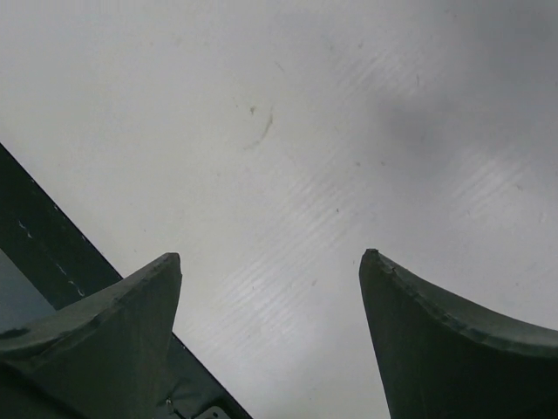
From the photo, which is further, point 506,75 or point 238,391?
point 238,391

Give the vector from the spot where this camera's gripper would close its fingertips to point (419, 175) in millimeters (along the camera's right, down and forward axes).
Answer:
(97, -41, 100)

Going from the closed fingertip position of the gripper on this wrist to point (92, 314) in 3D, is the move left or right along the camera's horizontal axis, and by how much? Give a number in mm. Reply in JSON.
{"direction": "left", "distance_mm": 37}

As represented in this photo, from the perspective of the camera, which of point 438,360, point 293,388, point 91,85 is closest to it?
point 438,360

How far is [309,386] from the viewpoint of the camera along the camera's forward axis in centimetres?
34.9

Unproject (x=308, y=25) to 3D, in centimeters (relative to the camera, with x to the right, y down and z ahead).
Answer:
(1.9, -12.0, 24.5)

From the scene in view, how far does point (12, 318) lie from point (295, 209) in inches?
18.14

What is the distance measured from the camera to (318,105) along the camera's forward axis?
0.851 feet

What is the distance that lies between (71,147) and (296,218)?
235 millimetres

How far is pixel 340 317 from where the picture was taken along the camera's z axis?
31.1 cm

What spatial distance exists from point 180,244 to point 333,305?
0.493 ft

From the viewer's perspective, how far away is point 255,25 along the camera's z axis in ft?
0.846

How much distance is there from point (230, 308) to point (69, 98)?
24.5 cm

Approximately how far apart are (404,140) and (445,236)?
7.1 cm

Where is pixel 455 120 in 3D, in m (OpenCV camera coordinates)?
(0.108, -0.054, 0.231)

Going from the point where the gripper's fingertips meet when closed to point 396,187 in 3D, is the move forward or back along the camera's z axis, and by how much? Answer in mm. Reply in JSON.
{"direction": "forward", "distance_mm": 108}

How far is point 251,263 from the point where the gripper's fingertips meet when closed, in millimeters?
180

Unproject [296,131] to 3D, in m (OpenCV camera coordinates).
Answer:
(0.012, -0.056, 0.271)

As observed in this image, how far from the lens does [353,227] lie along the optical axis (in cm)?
28.0

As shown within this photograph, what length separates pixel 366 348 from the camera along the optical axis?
0.311 meters

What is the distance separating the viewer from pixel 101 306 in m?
0.088

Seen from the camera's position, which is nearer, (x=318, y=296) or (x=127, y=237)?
(x=318, y=296)

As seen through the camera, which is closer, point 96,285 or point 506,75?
point 506,75

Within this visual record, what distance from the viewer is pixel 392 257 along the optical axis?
0.276 m

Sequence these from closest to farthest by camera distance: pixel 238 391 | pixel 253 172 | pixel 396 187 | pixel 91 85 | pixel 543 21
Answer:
pixel 543 21 < pixel 396 187 < pixel 253 172 < pixel 91 85 < pixel 238 391

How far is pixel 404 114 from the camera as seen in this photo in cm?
24.1

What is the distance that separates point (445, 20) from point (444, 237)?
13.5 cm
